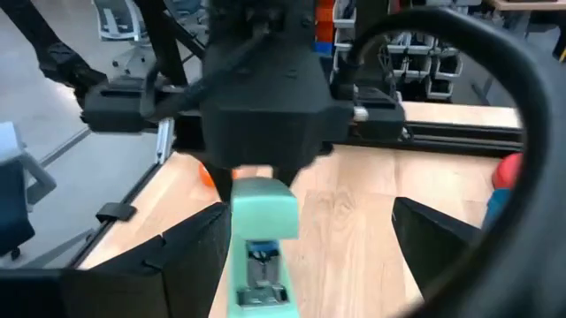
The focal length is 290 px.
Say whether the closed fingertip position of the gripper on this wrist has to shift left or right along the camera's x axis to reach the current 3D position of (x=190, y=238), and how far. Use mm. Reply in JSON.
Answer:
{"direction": "left", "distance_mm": 33}

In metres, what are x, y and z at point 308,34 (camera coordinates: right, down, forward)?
(0.013, -0.063, 0.143)

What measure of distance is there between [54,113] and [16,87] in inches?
31.73

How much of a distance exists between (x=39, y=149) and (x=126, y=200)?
204.0 centimetres

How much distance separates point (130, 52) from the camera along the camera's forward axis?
3096mm

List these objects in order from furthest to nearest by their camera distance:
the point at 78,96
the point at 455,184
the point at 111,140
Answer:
the point at 111,140
the point at 78,96
the point at 455,184

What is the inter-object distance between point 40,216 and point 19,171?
0.69m

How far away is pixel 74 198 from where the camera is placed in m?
1.57

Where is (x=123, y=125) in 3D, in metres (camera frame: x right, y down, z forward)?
(-0.086, -0.019, 0.154)

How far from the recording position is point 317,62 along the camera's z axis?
128mm

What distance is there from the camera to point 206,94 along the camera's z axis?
0.11 m

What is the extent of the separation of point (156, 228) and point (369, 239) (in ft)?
1.02

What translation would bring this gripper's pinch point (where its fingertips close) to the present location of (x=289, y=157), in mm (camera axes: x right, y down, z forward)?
(-7, -20, 10)

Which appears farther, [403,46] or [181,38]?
[403,46]

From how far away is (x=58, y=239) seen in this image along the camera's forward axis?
134.6cm

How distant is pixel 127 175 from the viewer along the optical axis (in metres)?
1.71

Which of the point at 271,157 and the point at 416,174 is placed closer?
the point at 271,157

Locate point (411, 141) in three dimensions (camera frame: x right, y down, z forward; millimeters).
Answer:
(242, -36, 531)

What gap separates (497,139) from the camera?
20.54 inches

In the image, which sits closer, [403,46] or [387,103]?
[387,103]

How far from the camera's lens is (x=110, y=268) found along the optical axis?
5.8 cm

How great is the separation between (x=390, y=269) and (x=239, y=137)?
1.062 ft

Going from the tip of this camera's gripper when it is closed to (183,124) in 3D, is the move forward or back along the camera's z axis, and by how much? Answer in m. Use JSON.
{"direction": "forward", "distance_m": 0.055}

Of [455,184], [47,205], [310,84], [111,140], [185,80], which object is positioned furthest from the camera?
[111,140]

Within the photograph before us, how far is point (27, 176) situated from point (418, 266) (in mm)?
1327

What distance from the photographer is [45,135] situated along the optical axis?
206.9cm

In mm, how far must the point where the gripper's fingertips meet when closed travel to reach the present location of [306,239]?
305
